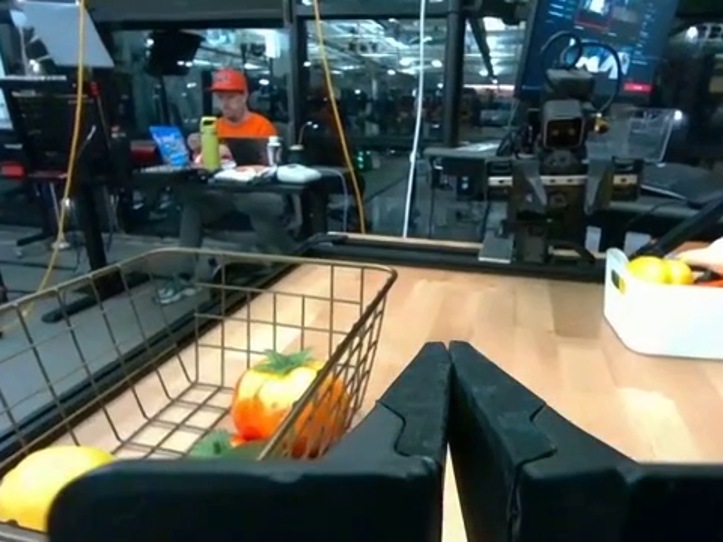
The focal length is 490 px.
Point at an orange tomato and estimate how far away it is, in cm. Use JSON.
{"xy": [274, 383], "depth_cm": 32.5}
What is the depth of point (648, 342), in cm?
50.7
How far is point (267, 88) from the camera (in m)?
3.465
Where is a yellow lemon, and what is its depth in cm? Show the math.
Pixel: (646, 268)
Edge pixels: (629, 266), (667, 271)
Apparent size = √((667 - 629)² + (271 - 266)²) = 38 px
Actual size ≈ 3.8 cm
Distance = focal length × actual size / apparent size = 490 × 3.8 / 38 = 49.0 cm
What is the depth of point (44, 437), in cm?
35.5
